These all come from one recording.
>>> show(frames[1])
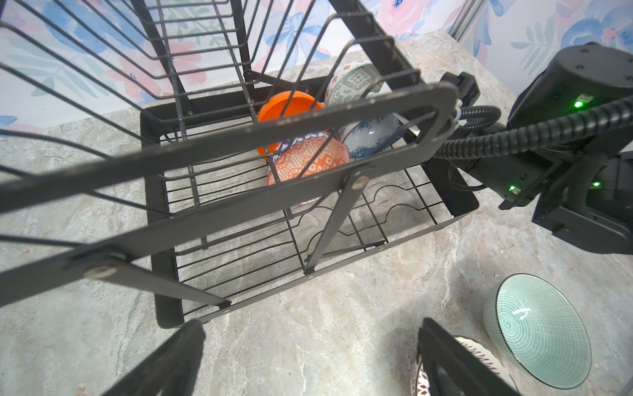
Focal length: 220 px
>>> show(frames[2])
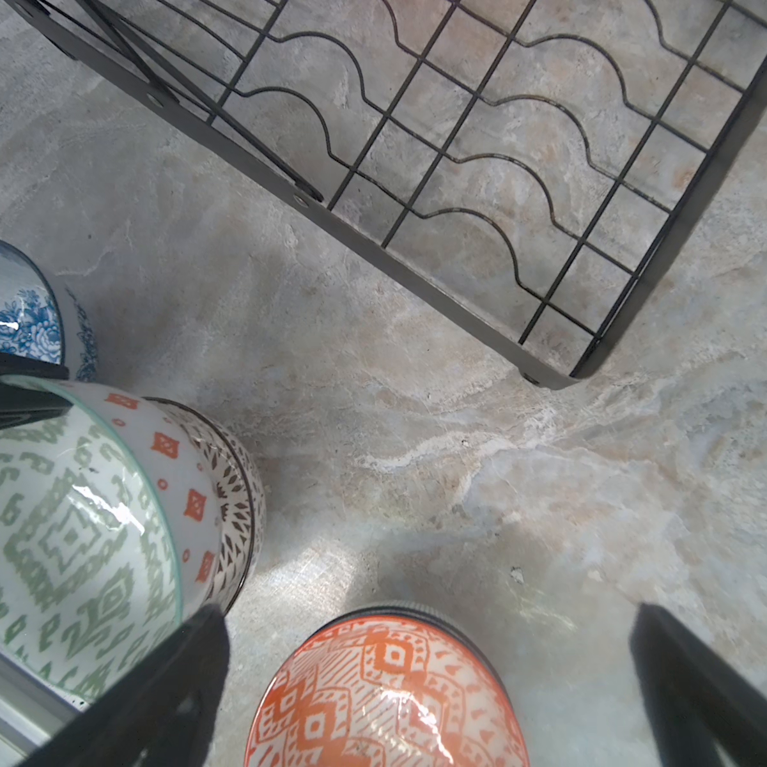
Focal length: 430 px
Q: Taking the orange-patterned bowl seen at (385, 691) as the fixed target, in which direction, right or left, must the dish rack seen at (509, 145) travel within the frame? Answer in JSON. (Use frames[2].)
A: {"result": "left"}
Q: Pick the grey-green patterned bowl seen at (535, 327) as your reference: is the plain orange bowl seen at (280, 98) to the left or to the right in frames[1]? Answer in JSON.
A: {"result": "left"}
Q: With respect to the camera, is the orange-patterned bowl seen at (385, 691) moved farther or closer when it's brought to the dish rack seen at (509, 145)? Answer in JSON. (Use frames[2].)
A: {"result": "farther"}
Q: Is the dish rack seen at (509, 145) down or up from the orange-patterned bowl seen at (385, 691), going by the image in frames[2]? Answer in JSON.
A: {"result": "up"}
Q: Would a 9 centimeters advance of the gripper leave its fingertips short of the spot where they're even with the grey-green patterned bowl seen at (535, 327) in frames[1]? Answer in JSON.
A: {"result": true}
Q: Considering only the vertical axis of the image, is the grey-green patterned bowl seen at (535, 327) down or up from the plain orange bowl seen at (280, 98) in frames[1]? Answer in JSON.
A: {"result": "down"}
